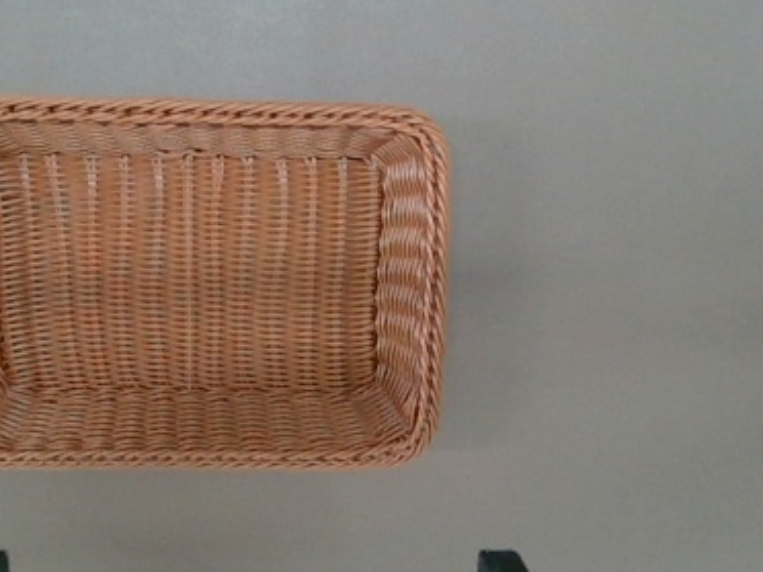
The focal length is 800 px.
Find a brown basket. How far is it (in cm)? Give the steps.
Position in the image: (158, 283)
Opposite edges: (172, 463), (174, 100)
Span in the image = √((174 - 172)² + (463 - 100)²) = 363 px
Actual span ≈ 24.0 cm
Distance from the camera = focal length × actual span / span in the image = 800 × 24.0 / 363 = 52.9 cm
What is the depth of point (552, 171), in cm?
57.1
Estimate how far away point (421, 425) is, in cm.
54.1
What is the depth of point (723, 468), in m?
0.627
